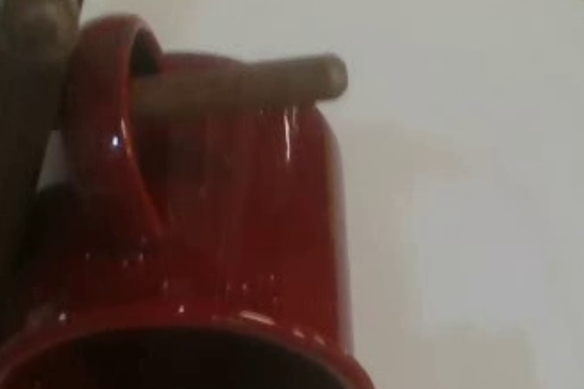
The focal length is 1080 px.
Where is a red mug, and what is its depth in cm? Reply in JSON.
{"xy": [175, 375], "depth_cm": 33.3}
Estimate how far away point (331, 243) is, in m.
0.273
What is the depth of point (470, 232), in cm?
44.8
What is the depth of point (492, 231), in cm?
45.3
